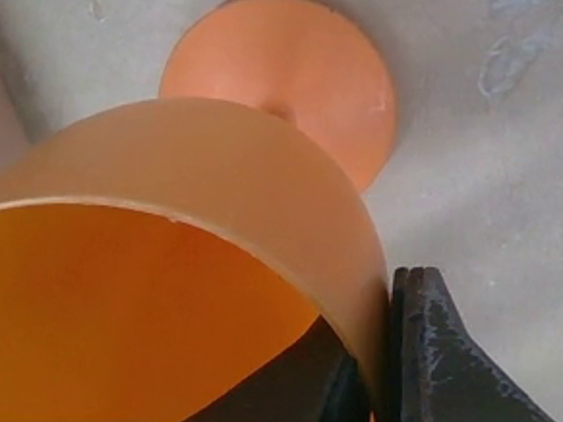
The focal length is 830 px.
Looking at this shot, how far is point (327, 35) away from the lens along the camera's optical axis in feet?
0.826

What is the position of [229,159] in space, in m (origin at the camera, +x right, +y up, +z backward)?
(-0.007, 0.008, -0.124)

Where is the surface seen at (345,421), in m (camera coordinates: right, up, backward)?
(0.007, -0.022, -0.090)

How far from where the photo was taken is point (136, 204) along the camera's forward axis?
0.339ft

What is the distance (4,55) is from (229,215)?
0.702 feet

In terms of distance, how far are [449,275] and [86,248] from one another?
0.161 metres

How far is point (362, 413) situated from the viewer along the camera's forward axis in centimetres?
10.2

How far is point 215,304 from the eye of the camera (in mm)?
175

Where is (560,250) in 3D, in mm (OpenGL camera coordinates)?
(98, -14, -282)

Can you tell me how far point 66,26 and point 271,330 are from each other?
6.20 inches

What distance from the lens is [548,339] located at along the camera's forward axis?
0.297m

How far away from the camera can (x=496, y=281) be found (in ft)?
0.956

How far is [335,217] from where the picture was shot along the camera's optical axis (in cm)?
12.9

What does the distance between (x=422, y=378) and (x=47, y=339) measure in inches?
3.32

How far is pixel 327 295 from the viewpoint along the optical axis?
0.346 ft

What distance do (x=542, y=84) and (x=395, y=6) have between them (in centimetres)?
5.4

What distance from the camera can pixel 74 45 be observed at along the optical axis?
0.289 m
